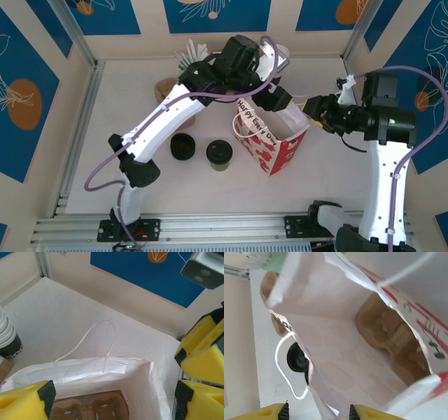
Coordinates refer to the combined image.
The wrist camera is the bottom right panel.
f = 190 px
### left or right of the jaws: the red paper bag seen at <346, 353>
The answer is right.

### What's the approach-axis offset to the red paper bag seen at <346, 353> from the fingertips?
Close to 22.0 cm.

